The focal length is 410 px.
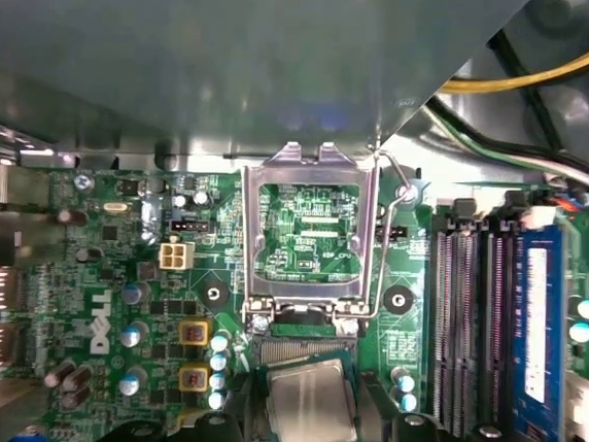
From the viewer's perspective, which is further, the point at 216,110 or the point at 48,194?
the point at 48,194

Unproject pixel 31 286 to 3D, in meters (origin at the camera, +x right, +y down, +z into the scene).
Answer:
(-0.110, 0.028, 0.166)

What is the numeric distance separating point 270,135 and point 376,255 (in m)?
0.07

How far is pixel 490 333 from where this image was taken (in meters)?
0.16

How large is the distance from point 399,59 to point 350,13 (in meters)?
0.02

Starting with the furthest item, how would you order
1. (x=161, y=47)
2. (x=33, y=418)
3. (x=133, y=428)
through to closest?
(x=33, y=418)
(x=133, y=428)
(x=161, y=47)

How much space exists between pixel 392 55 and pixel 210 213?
10.9cm

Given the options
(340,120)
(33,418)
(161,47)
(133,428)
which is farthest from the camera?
(33,418)

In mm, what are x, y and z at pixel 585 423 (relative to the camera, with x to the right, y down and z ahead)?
(104, 72, 145)

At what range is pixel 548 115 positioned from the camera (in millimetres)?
178

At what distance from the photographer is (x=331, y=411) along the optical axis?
6.19 inches

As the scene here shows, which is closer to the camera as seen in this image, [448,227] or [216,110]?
[216,110]

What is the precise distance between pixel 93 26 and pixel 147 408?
0.15 meters

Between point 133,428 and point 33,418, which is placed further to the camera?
point 33,418

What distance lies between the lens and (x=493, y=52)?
0.18 m

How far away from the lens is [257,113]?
4.57 inches

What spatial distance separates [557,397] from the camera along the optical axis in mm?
135

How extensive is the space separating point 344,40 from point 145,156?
0.418ft

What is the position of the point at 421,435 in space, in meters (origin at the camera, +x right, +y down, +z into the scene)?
(0.034, 0.057, 0.107)

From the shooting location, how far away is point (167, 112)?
117mm

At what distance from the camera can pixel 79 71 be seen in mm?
89

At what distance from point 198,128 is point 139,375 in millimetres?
104

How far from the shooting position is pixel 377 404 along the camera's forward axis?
12.8 centimetres
